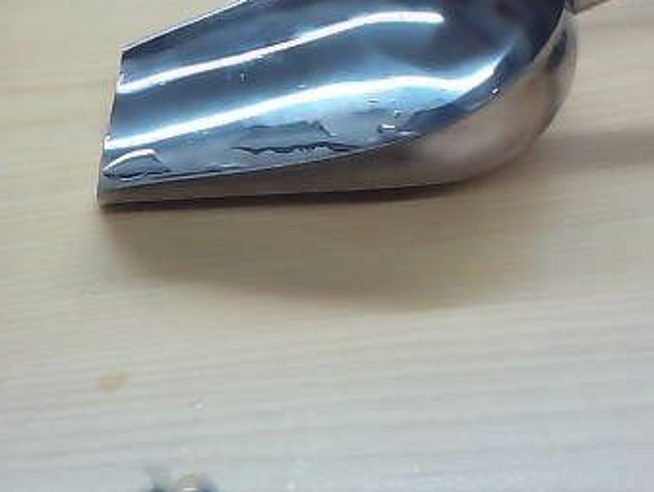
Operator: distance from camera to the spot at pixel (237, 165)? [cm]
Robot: Around 29.6 cm
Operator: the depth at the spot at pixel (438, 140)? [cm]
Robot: Around 25.6 cm
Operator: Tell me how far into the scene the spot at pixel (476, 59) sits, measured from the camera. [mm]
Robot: Around 303 mm
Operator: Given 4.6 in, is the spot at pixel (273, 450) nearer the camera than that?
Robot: No
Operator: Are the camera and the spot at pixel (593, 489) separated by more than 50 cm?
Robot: No
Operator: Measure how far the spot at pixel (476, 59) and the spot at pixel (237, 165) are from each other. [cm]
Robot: Around 9.1 cm
